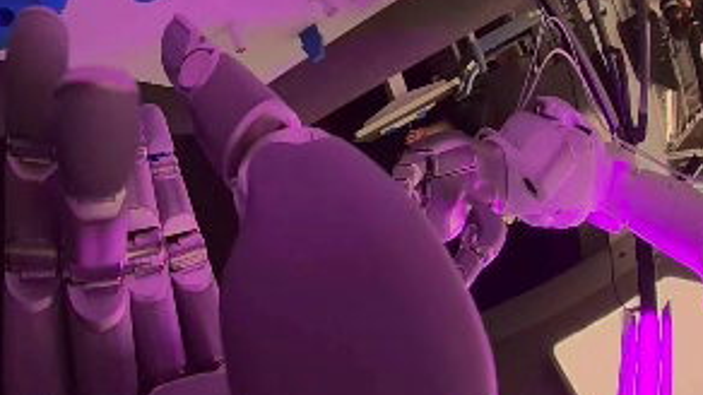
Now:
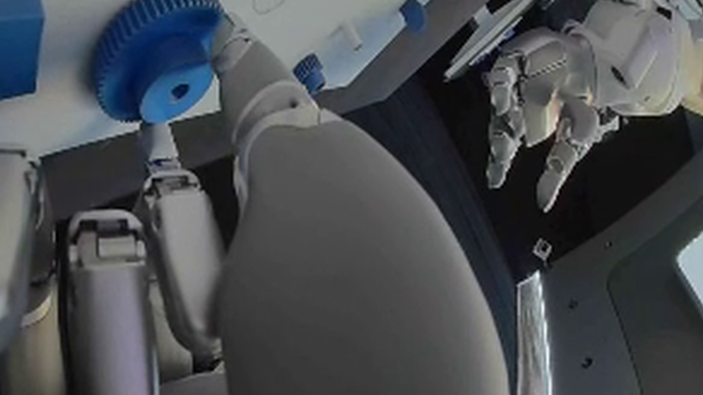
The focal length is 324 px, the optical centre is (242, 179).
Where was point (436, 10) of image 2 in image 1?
[342, 55]
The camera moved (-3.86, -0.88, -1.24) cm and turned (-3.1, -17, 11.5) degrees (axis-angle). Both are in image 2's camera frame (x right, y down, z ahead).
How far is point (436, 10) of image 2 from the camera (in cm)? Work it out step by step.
In image 1: (342, 55)
Lens distortion: too large to triangulate
Estimated depth: about 33.7 cm
